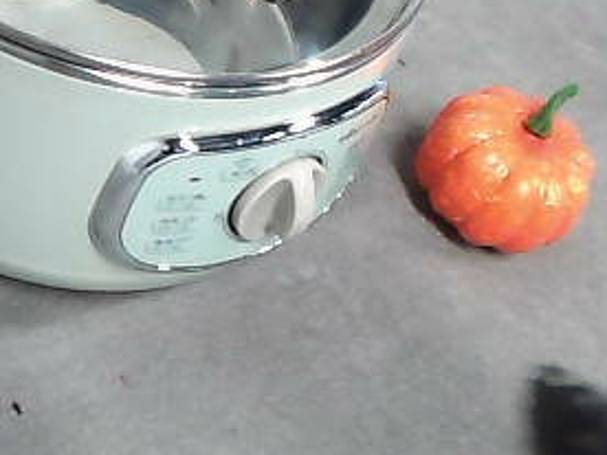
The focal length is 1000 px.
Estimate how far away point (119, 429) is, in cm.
37.7
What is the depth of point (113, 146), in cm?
31.3
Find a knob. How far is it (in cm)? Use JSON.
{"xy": [278, 205], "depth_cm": 35.0}
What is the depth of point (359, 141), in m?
0.373
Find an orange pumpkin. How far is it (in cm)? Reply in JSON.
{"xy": [506, 168], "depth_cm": 46.5}
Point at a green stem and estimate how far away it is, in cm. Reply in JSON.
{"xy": [542, 124], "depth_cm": 47.7}
